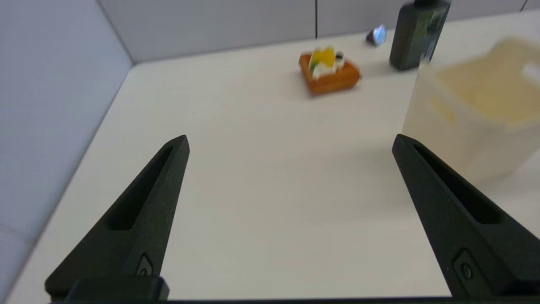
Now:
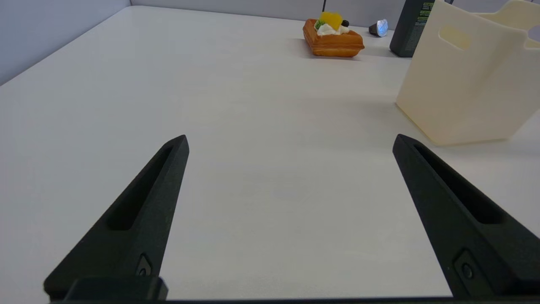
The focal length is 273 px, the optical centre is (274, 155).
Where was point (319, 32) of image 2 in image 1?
[315, 74]
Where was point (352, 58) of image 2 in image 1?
[351, 88]
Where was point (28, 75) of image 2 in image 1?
[77, 183]
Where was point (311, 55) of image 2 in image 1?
[310, 94]
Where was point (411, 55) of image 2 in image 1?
[414, 68]
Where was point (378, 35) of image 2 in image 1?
[375, 44]
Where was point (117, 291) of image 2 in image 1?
on the gripper
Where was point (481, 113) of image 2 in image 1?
[477, 169]
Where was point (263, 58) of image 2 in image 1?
[266, 109]
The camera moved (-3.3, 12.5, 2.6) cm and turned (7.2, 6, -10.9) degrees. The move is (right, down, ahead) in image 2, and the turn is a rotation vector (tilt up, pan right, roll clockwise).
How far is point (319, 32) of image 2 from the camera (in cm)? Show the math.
In image 1: (315, 74)
Lens distortion: small
With the camera's turn undone = (315, 74) rotated by (-7.2, -6, 10.9) degrees = (296, 117)
Disparity in y = 117 - 32 = 85 px
Pixels from centre = 117 - 155 = -38 px
Depth = (focal length * move down - pixels from centre * move ahead) / disparity = (273 * 12.5 - (-38) * 2.6) / 85 = (3412.5 - (-98.8)) / 85 = 3511.3 / 85 = 41.3 cm
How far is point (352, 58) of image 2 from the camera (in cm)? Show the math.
In image 1: (351, 88)
Lens distortion: small
With the camera's turn undone = (351, 88) rotated by (-7.2, -6, 10.9) degrees = (327, 137)
Disparity in y = 137 - 58 = 79 px
Pixels from centre = 137 - 155 = -18 px
Depth = (focal length * move down - pixels from centre * move ahead) / disparity = (273 * 12.5 - (-18) * 2.6) / 79 = (3412.5 - (-46.8)) / 79 = 3459.3 / 79 = 43.8 cm
